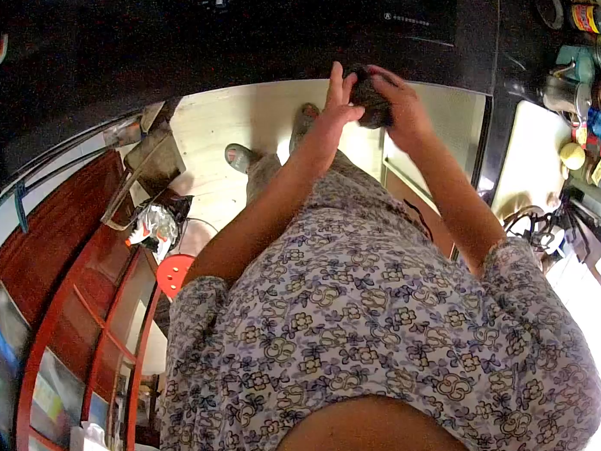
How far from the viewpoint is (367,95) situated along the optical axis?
0.330 m

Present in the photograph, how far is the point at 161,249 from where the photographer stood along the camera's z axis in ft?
3.683

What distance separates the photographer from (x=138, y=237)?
106.4cm

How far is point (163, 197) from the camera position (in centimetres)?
106.9

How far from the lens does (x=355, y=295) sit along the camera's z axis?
20.2cm

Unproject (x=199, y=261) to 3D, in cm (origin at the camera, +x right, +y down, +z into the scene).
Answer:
(-11.9, 4.0, 29.3)

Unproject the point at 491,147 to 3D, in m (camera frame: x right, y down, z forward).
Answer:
(0.436, -0.193, 0.482)

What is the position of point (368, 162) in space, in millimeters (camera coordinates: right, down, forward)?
(371, -353, 1420)

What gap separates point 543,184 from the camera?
52.2cm

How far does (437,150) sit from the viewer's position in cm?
30.1

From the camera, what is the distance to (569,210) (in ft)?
1.890

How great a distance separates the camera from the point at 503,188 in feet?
1.715

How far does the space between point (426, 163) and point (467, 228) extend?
10.6cm
